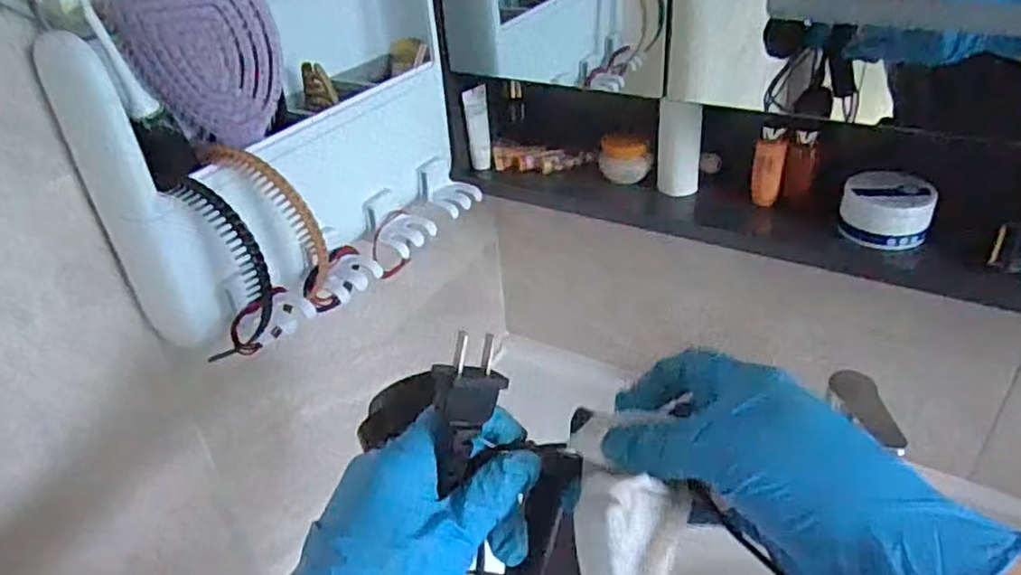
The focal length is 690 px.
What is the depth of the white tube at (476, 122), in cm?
75.5
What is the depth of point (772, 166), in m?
0.630
